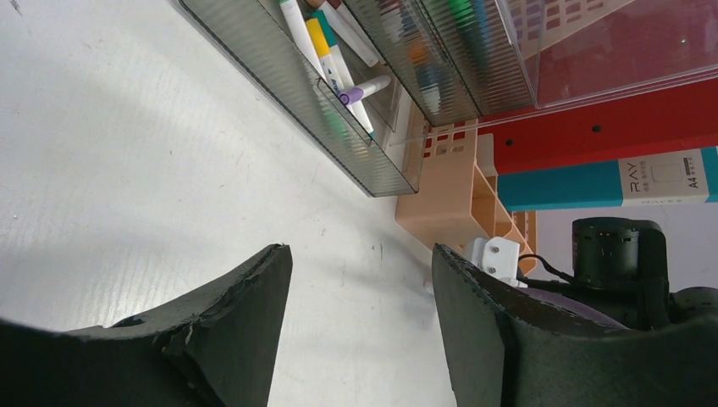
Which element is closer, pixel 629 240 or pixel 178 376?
pixel 178 376

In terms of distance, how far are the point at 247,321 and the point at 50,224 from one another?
13.9 cm

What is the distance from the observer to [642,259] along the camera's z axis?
1.023 ft

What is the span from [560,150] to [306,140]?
269mm

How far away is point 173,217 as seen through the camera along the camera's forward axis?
0.709 feet

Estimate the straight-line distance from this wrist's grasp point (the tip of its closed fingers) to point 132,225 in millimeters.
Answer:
133

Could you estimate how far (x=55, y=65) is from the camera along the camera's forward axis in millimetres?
178

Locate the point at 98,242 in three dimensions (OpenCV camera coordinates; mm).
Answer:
(-134, 18, 184)

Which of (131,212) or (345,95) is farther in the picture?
(345,95)

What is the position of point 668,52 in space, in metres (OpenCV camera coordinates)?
(0.228, -0.116, 0.272)

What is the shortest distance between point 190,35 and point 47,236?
14.9 centimetres

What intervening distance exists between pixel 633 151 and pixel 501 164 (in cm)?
12.6

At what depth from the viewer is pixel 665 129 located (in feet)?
1.106

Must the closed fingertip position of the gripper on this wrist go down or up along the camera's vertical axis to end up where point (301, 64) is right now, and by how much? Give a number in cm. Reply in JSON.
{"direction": "up", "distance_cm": 11.3}

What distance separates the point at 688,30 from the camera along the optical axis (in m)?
0.258

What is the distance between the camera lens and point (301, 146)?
1.026 feet

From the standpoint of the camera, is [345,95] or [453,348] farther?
[345,95]

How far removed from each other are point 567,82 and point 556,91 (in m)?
0.012

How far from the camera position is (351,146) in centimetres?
31.3

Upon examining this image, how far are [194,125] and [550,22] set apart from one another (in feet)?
0.871

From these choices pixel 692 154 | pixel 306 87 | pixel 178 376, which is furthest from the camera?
pixel 692 154

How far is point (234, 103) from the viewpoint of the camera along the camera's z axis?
0.859 ft

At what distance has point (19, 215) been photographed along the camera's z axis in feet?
0.528

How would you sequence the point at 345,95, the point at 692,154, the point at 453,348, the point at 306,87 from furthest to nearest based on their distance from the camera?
the point at 692,154 > the point at 345,95 > the point at 306,87 > the point at 453,348

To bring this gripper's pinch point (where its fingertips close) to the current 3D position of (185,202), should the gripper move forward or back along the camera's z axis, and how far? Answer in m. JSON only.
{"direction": "forward", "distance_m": 0.074}

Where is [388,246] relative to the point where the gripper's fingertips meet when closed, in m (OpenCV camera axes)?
(0.028, 0.024, 0.256)

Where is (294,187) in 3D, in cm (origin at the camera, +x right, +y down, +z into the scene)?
(-5.7, -1.6, 30.0)
